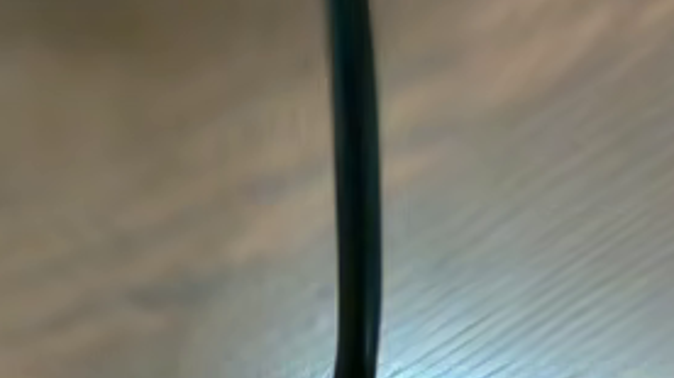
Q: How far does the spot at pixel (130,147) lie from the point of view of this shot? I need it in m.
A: 0.232
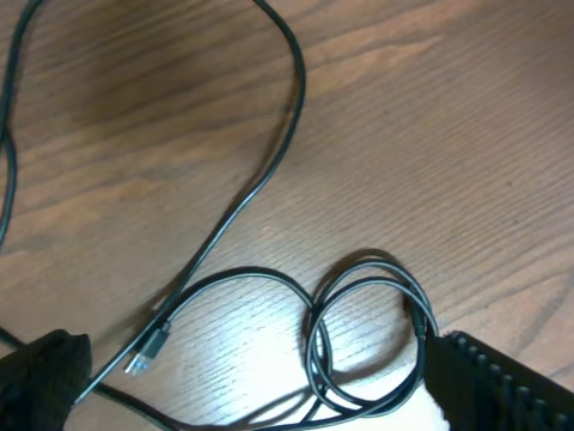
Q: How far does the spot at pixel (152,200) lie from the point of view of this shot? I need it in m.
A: 0.227
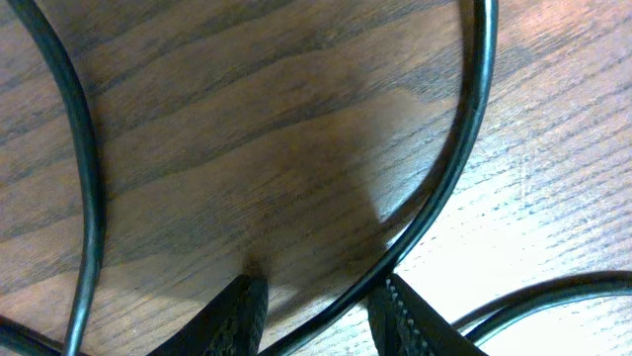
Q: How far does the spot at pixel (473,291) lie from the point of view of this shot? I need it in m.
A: 0.095
